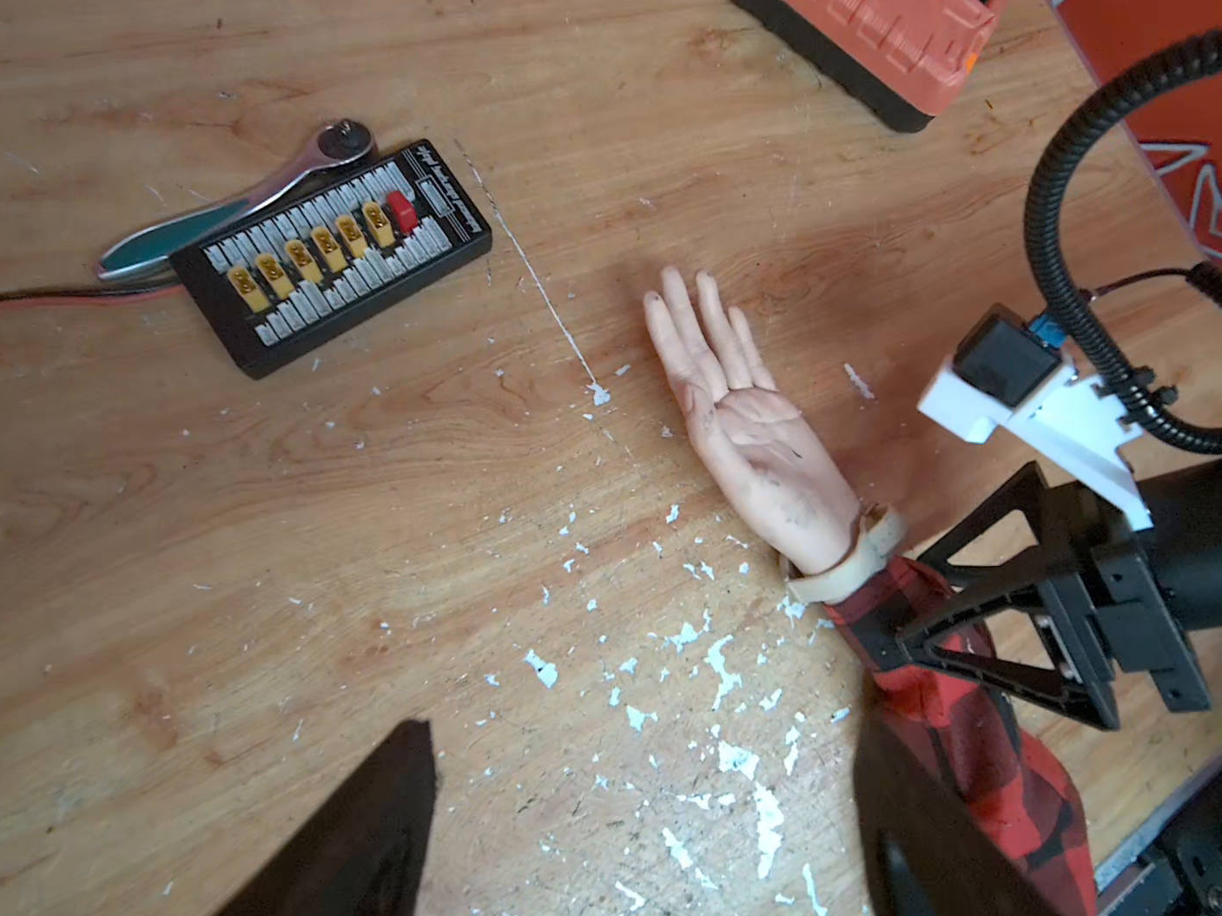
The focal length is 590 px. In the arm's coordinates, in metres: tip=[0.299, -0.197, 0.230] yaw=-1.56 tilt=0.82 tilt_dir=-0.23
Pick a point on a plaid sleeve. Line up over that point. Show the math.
Plaid sleeve: pixel (951, 718)
Spot straight below the gripper: (534, 665)
Offset right in the picture: about 0.202 m
Offset up in the picture: about -0.025 m
Picture right, in the arm's axes = (cos(yaw), sin(yaw)) = (cos(-1.56), sin(-1.56)) = (0.011, -1.000)
Picture up, in the arm's axes = (-sin(yaw), cos(yaw)) = (1.000, 0.011)
Move = offset right * picture right + offset up * picture up = 0.202 * (0.011, -1.000) + (-0.025) * (1.000, 0.011) = (-0.023, -0.202) m
Goal = tip + move = (0.299, -0.197) + (-0.023, -0.202) = (0.276, -0.399) m
Distance to move = sqrt((-0.023)^2 + (-0.202)^2) = 0.203 m
Lined up before moving (within 0.02 m)? 0.203 >= 0.02, so no
